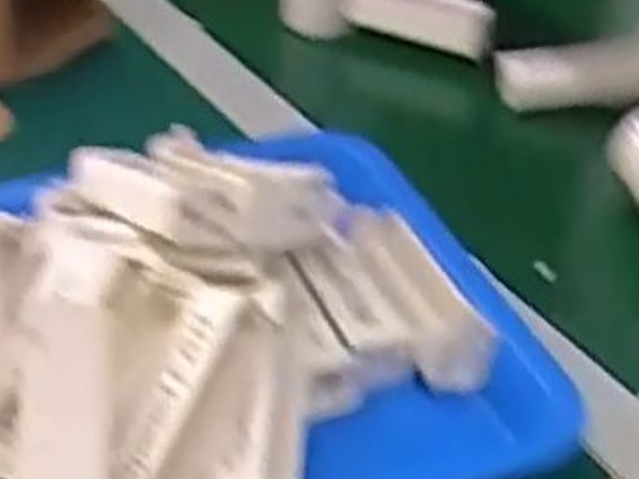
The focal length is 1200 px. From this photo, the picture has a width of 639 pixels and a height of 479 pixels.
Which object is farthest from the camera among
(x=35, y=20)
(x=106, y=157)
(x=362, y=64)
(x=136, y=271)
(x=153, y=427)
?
(x=362, y=64)

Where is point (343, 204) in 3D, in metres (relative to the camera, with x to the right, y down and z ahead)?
(0.011, -0.017, 0.572)

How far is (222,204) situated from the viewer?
537 mm

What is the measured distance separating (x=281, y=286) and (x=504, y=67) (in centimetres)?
28.2

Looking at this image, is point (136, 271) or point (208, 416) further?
point (136, 271)

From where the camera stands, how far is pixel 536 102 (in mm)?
760

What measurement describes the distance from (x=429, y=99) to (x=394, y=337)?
1.189 ft

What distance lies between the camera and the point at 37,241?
539mm

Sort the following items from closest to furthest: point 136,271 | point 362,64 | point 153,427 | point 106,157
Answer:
point 153,427 < point 136,271 < point 106,157 < point 362,64

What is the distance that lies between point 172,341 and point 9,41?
326 mm

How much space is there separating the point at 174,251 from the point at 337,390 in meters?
0.094

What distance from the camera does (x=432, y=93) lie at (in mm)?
856

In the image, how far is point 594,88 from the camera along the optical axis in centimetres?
76.5

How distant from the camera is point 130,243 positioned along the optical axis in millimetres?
537

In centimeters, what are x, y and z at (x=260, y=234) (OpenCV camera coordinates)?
(-2.7, -0.3, 56.0)

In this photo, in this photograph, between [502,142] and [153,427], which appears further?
[502,142]

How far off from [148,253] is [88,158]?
0.077 m

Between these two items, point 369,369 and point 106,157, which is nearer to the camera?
point 369,369

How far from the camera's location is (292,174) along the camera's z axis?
556 mm

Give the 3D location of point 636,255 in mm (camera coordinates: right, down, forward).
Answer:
(177, 9, 662)

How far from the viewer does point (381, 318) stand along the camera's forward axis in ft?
1.808

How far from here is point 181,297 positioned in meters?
0.502

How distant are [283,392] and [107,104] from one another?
343 mm
